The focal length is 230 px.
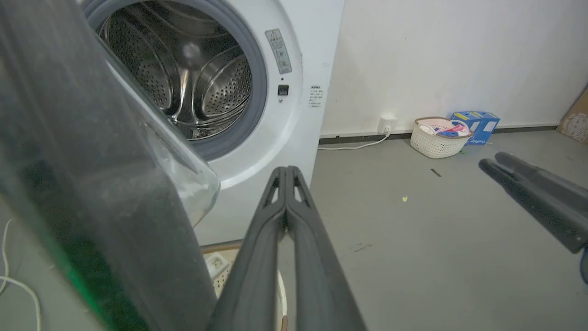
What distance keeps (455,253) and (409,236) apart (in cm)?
15.5

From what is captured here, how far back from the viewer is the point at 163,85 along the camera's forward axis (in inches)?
28.13

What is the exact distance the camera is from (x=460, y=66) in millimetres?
1174

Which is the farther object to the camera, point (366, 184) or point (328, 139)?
point (328, 139)

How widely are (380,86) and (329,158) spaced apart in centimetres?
45.1

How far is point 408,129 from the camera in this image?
1.345m

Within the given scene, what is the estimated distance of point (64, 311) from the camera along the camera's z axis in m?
0.492

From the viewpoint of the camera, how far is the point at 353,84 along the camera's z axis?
108.4 centimetres

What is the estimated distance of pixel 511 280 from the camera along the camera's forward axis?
664 millimetres

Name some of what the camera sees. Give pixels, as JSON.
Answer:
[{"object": "door", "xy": [92, 193]}]

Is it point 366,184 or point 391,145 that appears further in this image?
point 391,145

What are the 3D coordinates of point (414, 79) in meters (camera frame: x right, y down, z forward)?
(0.641, -0.420, 1.154)

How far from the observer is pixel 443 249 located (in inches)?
29.47

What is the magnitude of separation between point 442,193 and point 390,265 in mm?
506

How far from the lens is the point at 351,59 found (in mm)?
1007

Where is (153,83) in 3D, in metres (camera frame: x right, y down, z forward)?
(-0.440, -0.244, 0.706)

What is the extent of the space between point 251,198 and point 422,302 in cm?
55.0

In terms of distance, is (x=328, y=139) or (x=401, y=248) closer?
(x=401, y=248)
